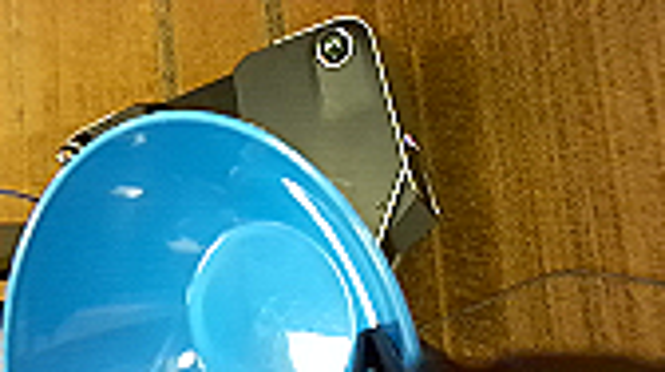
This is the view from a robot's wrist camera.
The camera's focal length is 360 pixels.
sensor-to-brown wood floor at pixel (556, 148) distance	0.645 meters
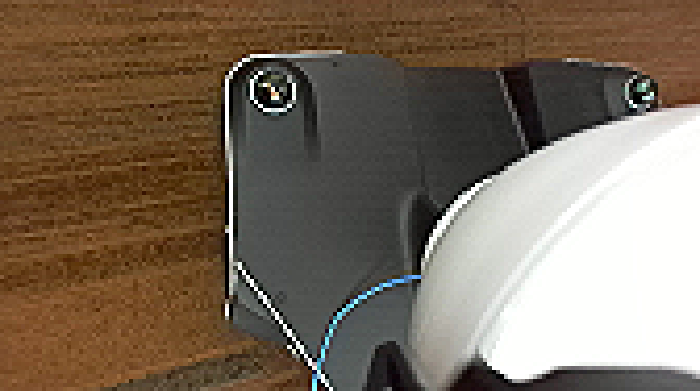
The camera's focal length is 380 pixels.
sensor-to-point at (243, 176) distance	0.415 meters
